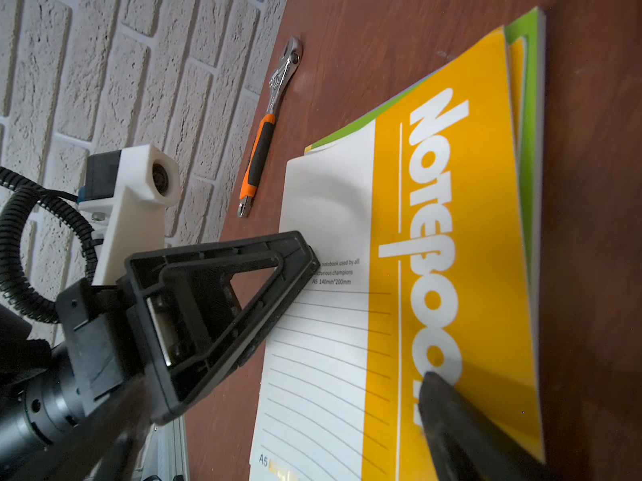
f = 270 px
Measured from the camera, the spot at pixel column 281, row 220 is 9.4 in away.
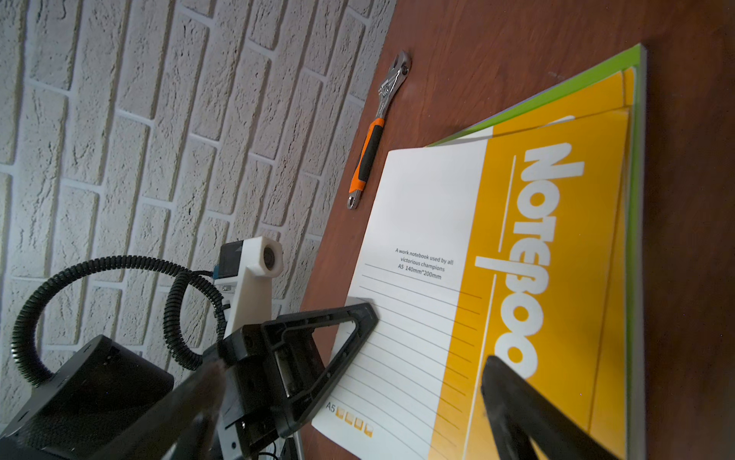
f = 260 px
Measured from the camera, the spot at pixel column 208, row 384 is 3.3 in away.
